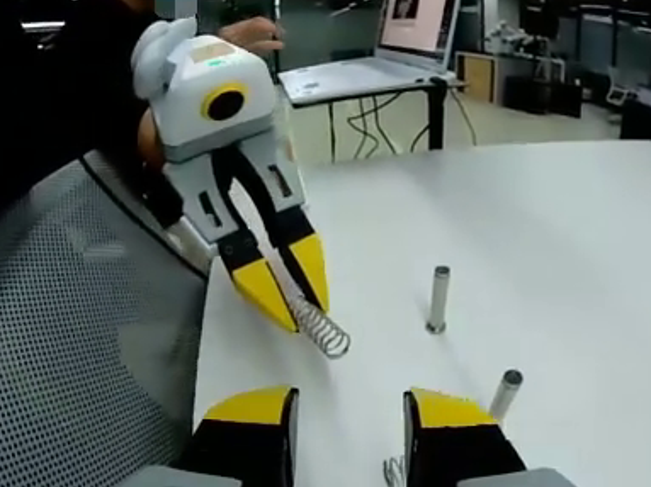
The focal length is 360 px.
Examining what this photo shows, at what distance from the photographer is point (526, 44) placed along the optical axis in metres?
3.553

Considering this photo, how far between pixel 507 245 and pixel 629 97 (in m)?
4.519

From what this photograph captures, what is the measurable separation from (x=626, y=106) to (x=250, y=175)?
454.1 centimetres

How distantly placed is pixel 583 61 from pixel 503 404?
5.074 meters

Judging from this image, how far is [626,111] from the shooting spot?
276.1 centimetres

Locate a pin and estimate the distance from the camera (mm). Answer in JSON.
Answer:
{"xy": [503, 397], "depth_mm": 164}

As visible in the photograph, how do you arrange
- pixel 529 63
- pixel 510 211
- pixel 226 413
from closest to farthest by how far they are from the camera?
pixel 226 413, pixel 510 211, pixel 529 63

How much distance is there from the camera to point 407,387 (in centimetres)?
23.1

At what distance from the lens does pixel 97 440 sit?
16.3cm

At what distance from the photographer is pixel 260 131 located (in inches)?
9.19

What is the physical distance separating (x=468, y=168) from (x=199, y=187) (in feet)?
1.549

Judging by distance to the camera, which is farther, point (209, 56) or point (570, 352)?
point (570, 352)

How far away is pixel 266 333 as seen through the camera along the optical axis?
29.1cm

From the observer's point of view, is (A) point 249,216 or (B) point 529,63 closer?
(A) point 249,216

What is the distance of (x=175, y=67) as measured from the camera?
173 millimetres

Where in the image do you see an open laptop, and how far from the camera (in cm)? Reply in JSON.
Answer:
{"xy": [424, 0], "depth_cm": 51.6}

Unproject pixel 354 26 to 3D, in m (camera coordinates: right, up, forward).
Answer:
(0.379, 3.086, 4.435)

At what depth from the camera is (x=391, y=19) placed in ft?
2.155

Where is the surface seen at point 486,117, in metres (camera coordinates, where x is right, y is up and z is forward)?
(1.762, 1.381, 3.499)
